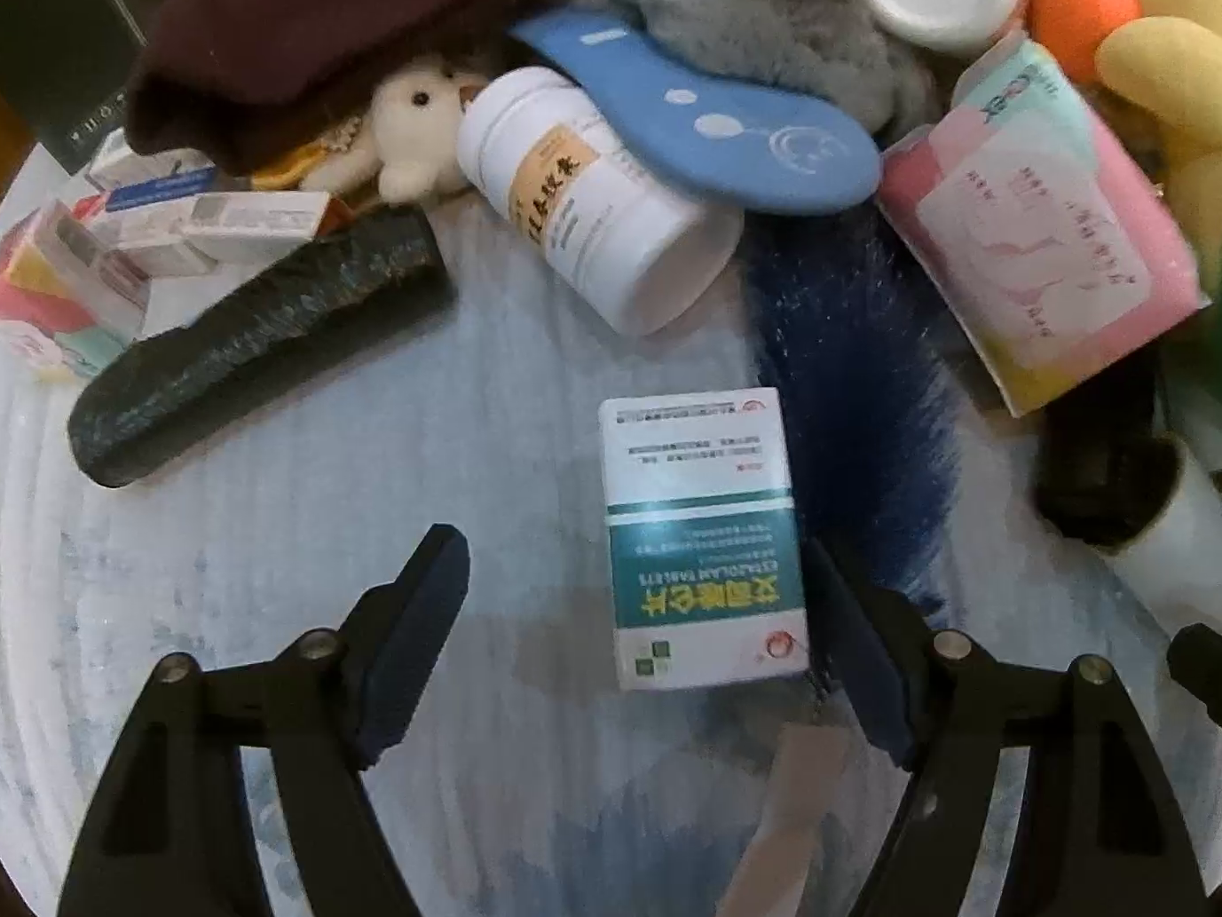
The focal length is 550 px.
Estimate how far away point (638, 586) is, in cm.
9.6
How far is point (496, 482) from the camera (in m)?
0.138
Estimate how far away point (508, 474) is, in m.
0.138
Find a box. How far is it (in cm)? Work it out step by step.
Pixel: (702, 533)
Edge pixels: (609, 546), (796, 532)
Span in pixels = √((796 − 609)² + (546 − 532)²) = 188 px
True span ≈ 3.6 cm
Depth = focal length × true span / span in pixels = 550 × 3.6 / 188 = 10.5 cm
